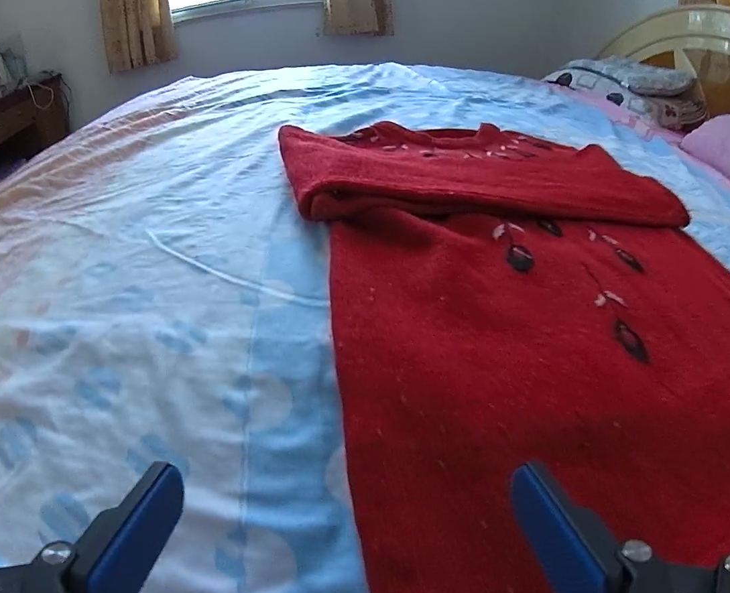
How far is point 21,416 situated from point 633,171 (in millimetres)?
683

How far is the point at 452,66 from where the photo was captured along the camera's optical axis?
1.99 m

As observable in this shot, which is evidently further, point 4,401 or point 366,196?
point 366,196

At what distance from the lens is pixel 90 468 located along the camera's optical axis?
5.50 inches

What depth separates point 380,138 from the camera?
0.45 meters

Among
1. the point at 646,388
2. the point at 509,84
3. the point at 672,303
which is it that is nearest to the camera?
the point at 646,388

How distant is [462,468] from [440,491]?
0.044ft

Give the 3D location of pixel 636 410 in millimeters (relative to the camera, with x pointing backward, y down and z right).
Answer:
(-163, 50, 133)

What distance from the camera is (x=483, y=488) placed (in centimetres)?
13.8

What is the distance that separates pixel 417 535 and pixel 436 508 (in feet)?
0.04

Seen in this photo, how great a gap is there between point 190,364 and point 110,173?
384 millimetres

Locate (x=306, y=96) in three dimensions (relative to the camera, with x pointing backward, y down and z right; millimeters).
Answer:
(-728, -391, -108)

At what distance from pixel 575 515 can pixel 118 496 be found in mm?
165

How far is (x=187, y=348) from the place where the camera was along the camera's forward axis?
194 mm

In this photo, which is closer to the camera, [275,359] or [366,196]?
[275,359]

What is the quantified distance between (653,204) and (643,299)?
16.7cm

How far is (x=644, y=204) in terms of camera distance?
0.32m

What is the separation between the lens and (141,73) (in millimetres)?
1789

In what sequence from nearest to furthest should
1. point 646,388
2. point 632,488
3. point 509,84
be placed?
point 632,488
point 646,388
point 509,84

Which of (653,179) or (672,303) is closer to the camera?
(672,303)

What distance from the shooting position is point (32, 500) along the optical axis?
12.2cm

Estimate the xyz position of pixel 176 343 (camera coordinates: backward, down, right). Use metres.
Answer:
(-0.197, 0.022, -0.097)

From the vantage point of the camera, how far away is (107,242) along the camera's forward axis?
0.28m
